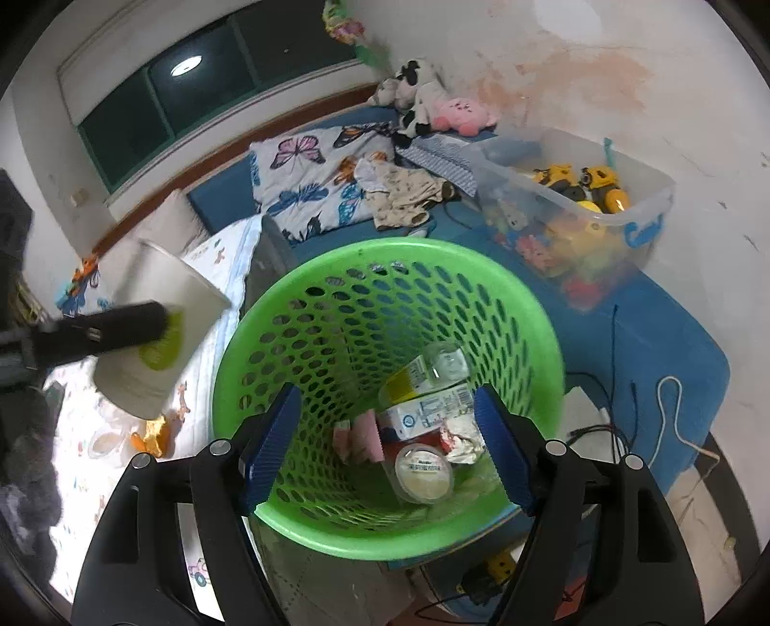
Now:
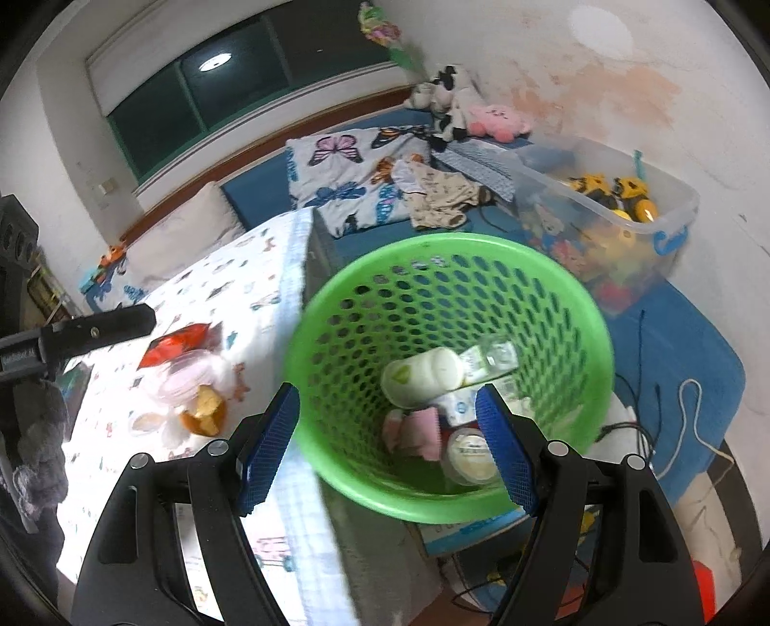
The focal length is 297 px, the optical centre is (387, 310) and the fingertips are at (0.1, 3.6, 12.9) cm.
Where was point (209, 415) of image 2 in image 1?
[155, 437]
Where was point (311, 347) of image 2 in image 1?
[243, 367]
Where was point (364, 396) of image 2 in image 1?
[310, 411]
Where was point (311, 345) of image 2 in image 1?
[243, 365]
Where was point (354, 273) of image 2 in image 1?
[287, 286]
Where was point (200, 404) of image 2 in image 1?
[149, 425]
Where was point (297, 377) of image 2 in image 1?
[227, 400]
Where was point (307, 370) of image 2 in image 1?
[238, 392]
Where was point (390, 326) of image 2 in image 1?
[329, 338]
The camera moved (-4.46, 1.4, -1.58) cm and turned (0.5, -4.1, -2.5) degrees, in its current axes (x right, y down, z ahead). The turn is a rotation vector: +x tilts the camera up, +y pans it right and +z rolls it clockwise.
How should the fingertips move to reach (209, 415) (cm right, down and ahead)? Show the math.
Match in image 1: (155, 437)
Lens distortion: too large to triangulate
Depth by eye ≈ 22.0 cm
Right of the camera ≈ -16.1 cm
Down from the camera ≈ 9.5 cm
Offset = (right, down, depth) − fingertips = (-16.1, 9.5, 22.0) − (0.1, 3.6, 12.9) = (-16.2, 5.9, 9.1) cm
Between the fingers? no
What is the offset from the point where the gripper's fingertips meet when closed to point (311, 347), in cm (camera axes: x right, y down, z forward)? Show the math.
Match in image 1: (243, 367)
Lens distortion: too large to triangulate
Depth by eye ≈ 25.8 cm
Right of the camera ≈ -6.8 cm
Down from the camera ≈ 3.4 cm
Offset = (right, down, depth) − fingertips = (-6.8, 3.4, 25.8) − (0.1, 3.6, 12.9) = (-6.9, -0.2, 12.9) cm
Between the fingers? no
